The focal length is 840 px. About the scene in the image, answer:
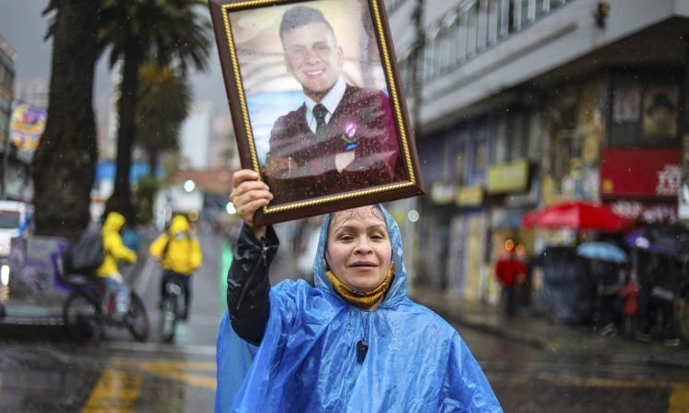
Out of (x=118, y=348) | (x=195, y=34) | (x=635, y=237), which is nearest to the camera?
(x=195, y=34)

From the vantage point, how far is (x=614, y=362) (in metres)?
11.8

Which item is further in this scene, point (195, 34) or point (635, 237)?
point (635, 237)

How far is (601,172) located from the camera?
1647 centimetres

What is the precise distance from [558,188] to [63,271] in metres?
12.3

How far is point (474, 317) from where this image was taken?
18281 millimetres

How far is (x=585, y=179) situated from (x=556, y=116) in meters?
2.40

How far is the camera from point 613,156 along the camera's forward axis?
16.3 m

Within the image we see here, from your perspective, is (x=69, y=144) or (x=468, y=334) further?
(x=468, y=334)

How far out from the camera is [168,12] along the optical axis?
798cm

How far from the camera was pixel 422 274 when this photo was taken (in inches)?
1228

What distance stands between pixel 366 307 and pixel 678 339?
40.0ft

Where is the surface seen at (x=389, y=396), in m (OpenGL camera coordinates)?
(0.15, -0.62, -2.73)

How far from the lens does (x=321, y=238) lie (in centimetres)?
301

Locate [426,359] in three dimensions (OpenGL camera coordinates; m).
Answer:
(0.27, -0.51, -2.81)

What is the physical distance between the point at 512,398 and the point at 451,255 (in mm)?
20050

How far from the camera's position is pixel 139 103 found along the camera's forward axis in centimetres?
1448

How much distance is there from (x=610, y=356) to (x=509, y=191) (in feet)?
32.3

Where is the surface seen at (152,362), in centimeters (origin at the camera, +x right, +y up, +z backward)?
(-209, -169, -913)

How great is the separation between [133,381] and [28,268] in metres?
3.25

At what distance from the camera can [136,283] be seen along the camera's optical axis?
21.6 m

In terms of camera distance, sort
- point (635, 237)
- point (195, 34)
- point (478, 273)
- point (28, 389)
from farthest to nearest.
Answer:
point (478, 273), point (635, 237), point (195, 34), point (28, 389)

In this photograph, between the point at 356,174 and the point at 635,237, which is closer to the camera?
the point at 356,174
